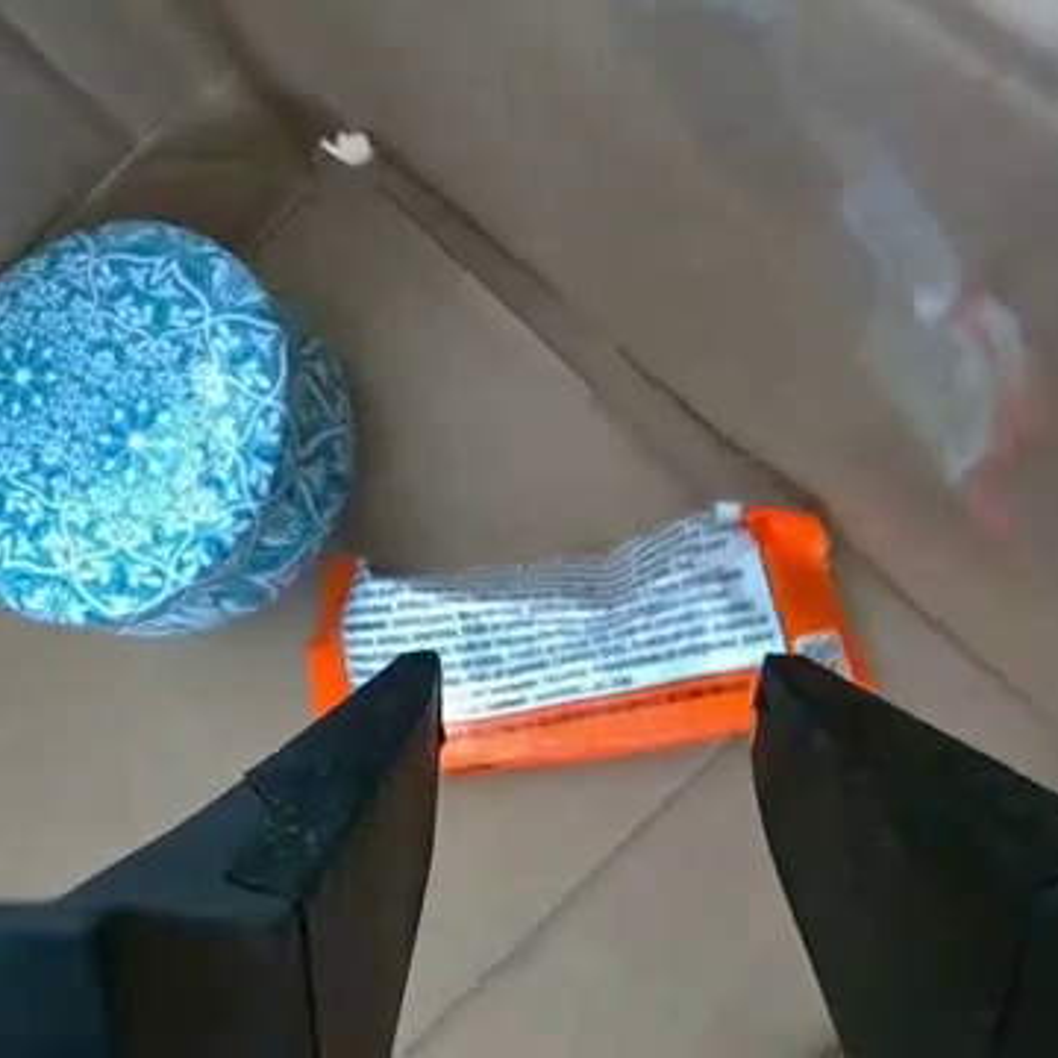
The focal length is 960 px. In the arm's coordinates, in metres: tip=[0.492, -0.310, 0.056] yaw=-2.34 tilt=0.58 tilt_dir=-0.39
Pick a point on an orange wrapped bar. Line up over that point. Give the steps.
Orange wrapped bar: at (586, 636)
Where the gripper would land: (630, 695)
Error right in the picture ~ -0.006 m
Error up in the picture ~ 0.009 m
Picture right, in the arm's axes = (cos(yaw), sin(yaw)) = (cos(-2.34), sin(-2.34)) = (-0.696, -0.718)
Picture up, in the arm's axes = (-sin(yaw), cos(yaw)) = (0.718, -0.696)
Move = error right * picture right + error up * picture up = -0.006 * (-0.696, -0.718) + 0.009 * (0.718, -0.696) = (0.011, -0.002) m
New position = tip + move = (0.492, -0.310) + (0.011, -0.002) = (0.503, -0.312) m
Distance to move = sqrt(0.011**2 + (-0.002)**2) = 0.011 m
Already lined up (within 0.02 m)? 0.011 < 0.02, so yes
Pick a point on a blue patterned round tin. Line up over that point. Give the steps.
Blue patterned round tin: at (133, 427)
Where the gripper would land: (630, 695)
Error right in the picture ~ -0.064 m
Error up in the picture ~ 0.036 m
Picture right, in the arm's axes = (cos(yaw), sin(yaw)) = (cos(-2.34), sin(-2.34)) = (-0.696, -0.718)
Picture up, in the arm's axes = (-sin(yaw), cos(yaw)) = (0.718, -0.696)
Move = error right * picture right + error up * picture up = -0.064 * (-0.696, -0.718) + 0.036 * (0.718, -0.696) = (0.070, 0.021) m
New position = tip + move = (0.492, -0.310) + (0.070, 0.021) = (0.562, -0.289) m
Distance to move = sqrt(0.070**2 + 0.021**2) = 0.073 m
Already lined up (within 0.02 m)? 0.073 >= 0.02, so no
